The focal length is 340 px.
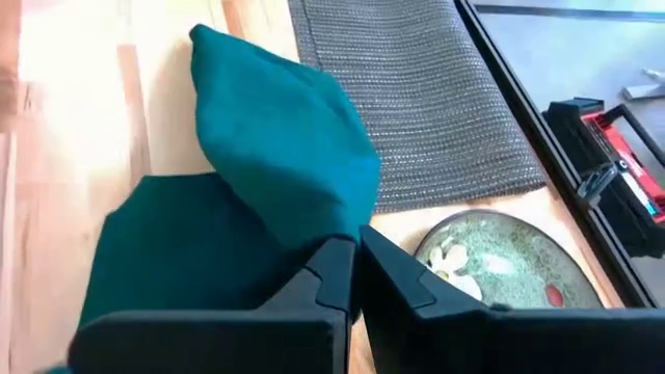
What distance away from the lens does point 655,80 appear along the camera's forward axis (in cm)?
236.1

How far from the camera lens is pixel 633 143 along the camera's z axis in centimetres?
110.3

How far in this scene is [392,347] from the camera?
67 mm

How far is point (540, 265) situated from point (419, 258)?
0.142 m

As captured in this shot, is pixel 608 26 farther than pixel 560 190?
Yes

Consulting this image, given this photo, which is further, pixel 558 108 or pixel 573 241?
pixel 558 108

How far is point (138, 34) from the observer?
1.116ft

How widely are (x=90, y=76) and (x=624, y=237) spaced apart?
137.7 centimetres

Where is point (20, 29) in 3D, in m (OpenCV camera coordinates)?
(-0.287, -0.146, 0.307)

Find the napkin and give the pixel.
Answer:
[335, 220]

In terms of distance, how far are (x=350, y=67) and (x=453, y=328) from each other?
38.9cm

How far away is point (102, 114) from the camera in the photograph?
29.4cm

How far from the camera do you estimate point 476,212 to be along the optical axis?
32.6cm

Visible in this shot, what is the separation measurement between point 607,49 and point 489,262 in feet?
9.702

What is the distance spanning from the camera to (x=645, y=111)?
6.906 ft

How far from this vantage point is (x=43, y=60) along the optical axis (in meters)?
0.300

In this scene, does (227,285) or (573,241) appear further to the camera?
(573,241)

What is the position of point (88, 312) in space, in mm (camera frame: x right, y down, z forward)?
(-166, 85, 227)
